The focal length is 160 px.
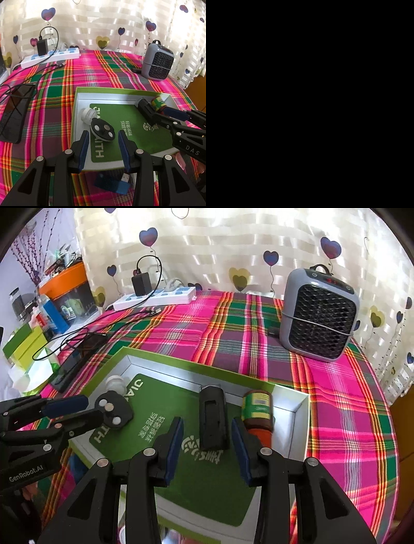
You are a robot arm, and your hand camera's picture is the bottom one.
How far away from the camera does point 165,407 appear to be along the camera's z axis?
0.173 metres

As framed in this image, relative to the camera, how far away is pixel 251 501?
4.13 inches

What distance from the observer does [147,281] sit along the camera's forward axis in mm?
372

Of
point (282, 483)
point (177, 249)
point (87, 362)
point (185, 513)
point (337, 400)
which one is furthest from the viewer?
point (177, 249)

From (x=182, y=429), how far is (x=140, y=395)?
103 mm

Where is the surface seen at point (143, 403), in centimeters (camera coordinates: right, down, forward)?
(-7.5, 2.6, 17.8)

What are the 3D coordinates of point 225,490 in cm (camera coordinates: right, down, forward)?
(1.7, 9.5, 11.4)

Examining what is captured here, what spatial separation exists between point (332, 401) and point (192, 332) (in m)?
0.246

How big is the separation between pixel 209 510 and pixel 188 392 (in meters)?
0.129

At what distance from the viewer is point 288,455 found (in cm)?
12.6

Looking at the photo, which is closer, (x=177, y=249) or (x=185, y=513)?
(x=185, y=513)

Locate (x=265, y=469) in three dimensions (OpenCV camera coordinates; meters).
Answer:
(0.030, 0.045, 0.068)

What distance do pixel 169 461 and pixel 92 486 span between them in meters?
0.044

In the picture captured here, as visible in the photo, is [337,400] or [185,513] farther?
[337,400]

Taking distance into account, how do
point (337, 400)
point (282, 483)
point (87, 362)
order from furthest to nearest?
point (87, 362) > point (337, 400) > point (282, 483)

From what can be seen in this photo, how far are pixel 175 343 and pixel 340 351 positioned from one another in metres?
0.265

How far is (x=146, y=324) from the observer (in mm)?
308

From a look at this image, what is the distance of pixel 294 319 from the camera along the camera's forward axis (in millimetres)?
178

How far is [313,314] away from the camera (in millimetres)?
161

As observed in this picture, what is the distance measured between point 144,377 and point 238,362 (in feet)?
0.427

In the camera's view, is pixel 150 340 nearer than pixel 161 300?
Yes

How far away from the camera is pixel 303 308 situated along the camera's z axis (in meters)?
0.163

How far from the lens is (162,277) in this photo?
0.422 m
